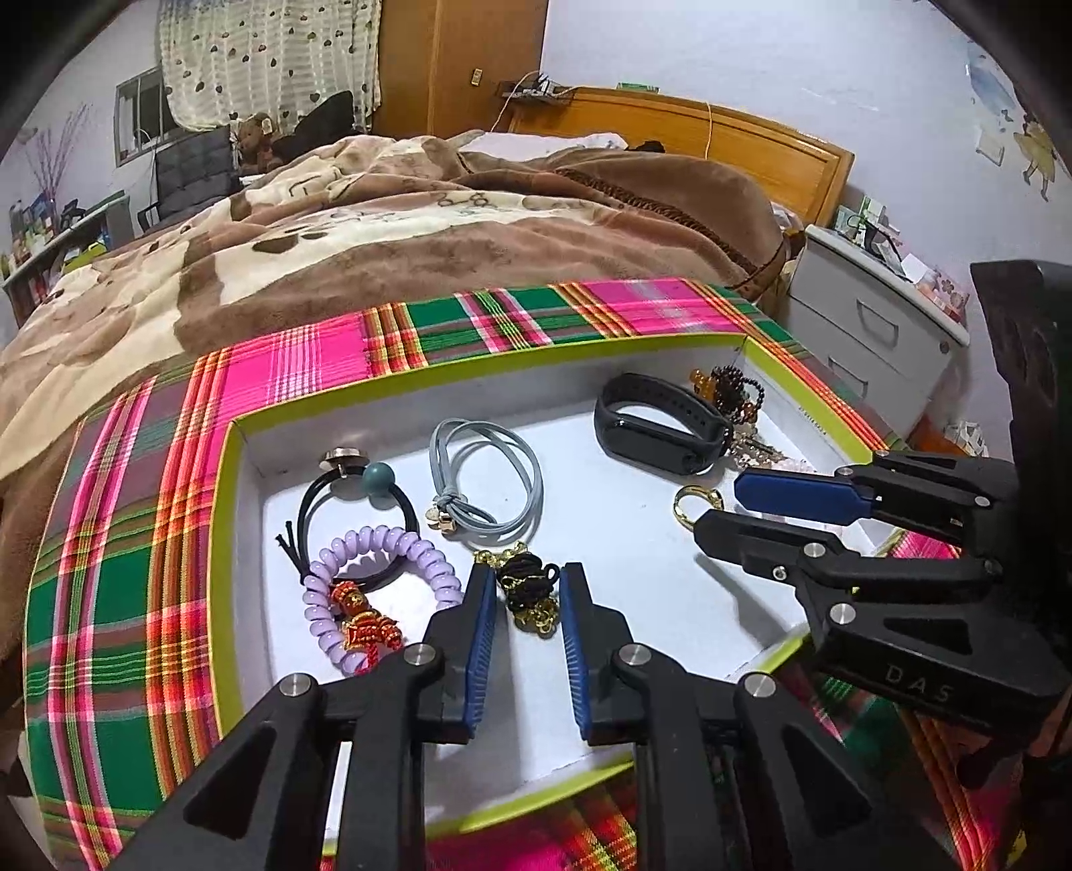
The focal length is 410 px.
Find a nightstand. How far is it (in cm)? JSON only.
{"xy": [861, 319], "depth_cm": 58.0}
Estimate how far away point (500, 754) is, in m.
0.099
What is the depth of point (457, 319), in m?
0.254
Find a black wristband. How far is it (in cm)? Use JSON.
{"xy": [627, 437], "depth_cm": 17.4}
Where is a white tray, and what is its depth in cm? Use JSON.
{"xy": [608, 518], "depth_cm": 16.0}
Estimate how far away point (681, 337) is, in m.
0.208
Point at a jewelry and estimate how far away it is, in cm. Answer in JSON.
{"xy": [452, 512], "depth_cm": 14.4}
